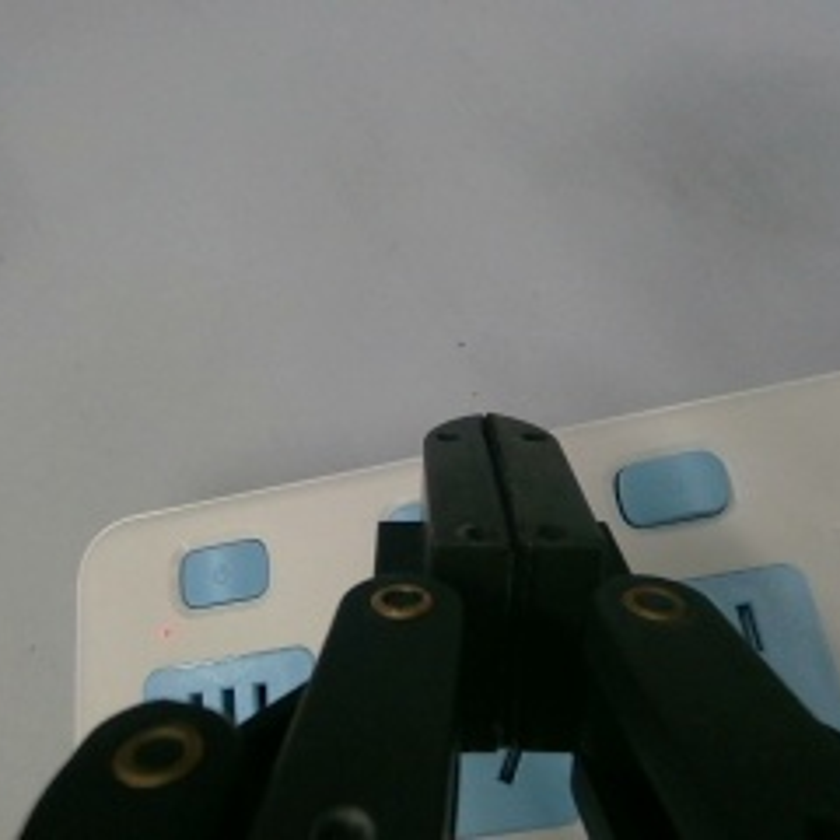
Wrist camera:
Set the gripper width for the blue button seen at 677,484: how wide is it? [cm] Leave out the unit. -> 1.1
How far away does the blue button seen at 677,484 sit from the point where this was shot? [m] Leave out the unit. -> 0.131
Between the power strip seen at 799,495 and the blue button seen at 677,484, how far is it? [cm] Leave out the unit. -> 2.0
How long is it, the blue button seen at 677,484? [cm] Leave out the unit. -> 1.8
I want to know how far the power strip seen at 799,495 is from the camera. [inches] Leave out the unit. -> 5.0
